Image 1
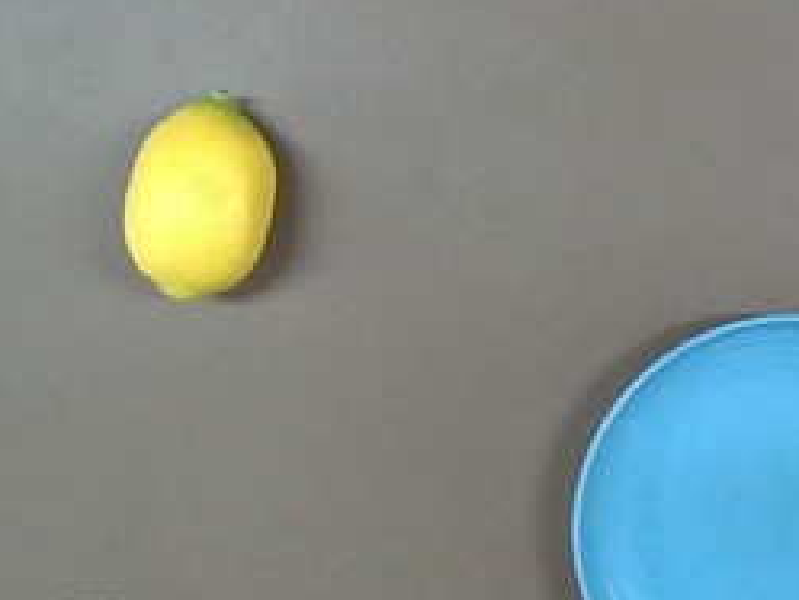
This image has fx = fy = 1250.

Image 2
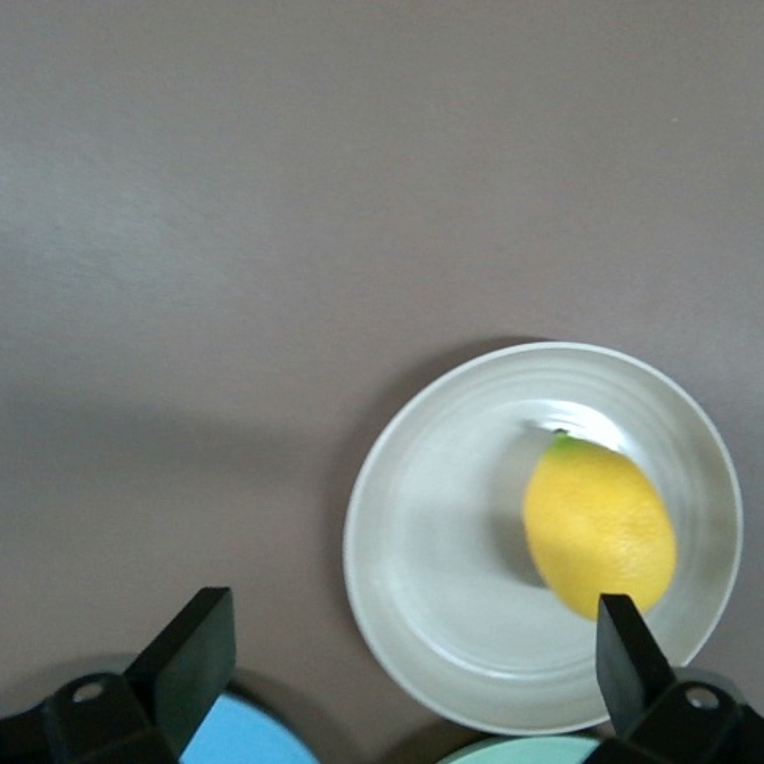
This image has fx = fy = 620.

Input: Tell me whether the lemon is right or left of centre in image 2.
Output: Right
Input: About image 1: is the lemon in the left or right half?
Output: Left
